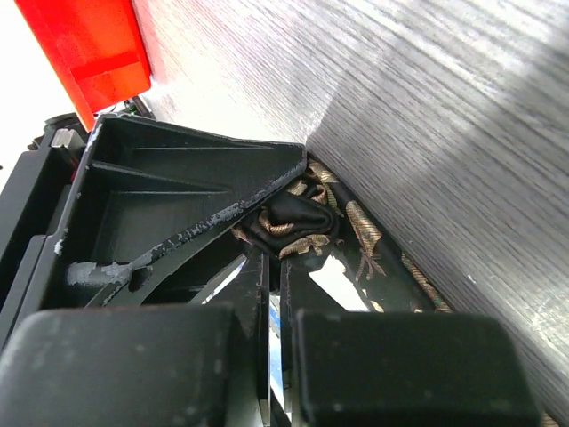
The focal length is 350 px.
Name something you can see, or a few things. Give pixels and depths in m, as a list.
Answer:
- red tray (99, 45): 0.286 m

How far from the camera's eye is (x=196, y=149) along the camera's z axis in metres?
0.14

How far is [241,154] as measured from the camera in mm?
143

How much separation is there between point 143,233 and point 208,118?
0.15 meters

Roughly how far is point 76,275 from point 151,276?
0.02 meters

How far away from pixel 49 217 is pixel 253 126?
10.6cm

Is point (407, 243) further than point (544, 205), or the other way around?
point (407, 243)

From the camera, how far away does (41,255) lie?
0.10 meters

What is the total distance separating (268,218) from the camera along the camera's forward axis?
0.14 metres

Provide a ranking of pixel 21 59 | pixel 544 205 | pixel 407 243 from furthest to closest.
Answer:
pixel 21 59
pixel 407 243
pixel 544 205

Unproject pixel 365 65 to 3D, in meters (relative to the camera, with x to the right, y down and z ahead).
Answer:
(0.023, -0.043, 0.100)

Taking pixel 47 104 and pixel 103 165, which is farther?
pixel 47 104

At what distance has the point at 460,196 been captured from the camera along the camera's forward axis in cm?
9.3

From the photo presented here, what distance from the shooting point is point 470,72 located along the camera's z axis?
75 millimetres

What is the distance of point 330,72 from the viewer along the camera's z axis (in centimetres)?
11.5

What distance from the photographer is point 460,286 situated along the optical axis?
4.32 inches

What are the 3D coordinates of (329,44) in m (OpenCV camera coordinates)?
(0.014, -0.053, 0.109)
